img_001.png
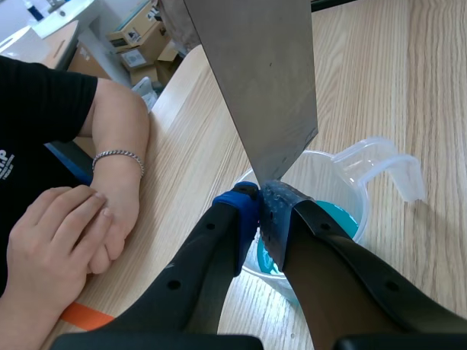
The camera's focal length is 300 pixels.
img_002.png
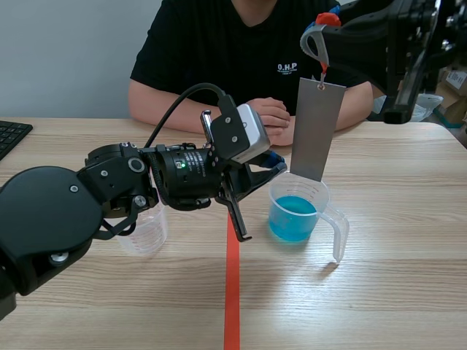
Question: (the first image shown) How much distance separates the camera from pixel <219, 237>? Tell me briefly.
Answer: Approximately 8.3 centimeters.

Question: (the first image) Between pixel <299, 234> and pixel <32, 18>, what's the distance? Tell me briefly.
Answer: Just about 237.5 centimeters.

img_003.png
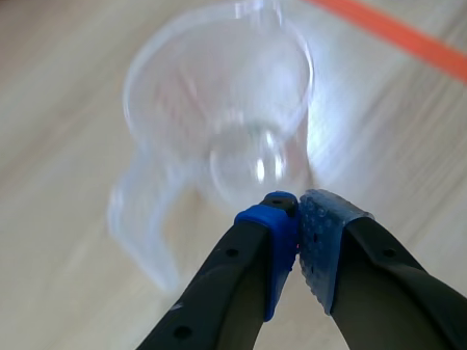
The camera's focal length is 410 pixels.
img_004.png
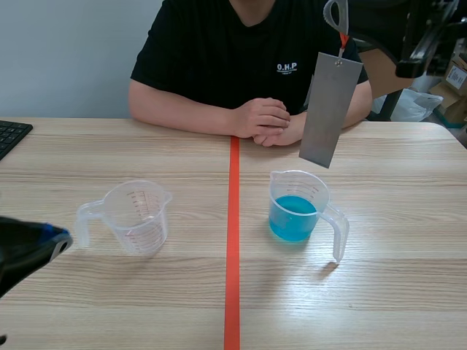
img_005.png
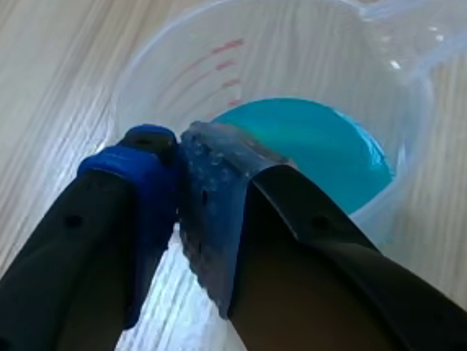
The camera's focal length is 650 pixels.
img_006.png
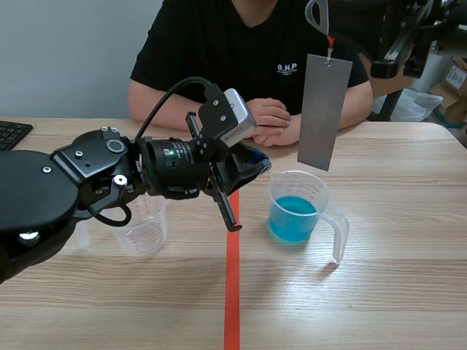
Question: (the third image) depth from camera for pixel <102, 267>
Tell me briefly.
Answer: Close to 26.7 centimeters.

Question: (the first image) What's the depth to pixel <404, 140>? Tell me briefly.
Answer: It's roughly 28.0 centimeters from the lens.

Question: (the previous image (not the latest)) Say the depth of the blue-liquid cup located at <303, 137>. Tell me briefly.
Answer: Approximately 25.2 centimeters.

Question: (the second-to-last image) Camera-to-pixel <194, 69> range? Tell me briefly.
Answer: It's roughly 22.9 centimeters from the lens.

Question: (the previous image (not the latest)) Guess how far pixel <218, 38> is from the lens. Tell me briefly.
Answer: About 22.3 centimeters.

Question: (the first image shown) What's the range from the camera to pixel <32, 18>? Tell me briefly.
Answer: 185.4 centimeters.

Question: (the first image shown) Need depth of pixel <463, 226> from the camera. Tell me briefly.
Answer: Looks like 21.4 centimeters.

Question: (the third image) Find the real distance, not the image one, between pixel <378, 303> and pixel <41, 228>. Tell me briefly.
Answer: Somewhere around 26.4 centimeters.

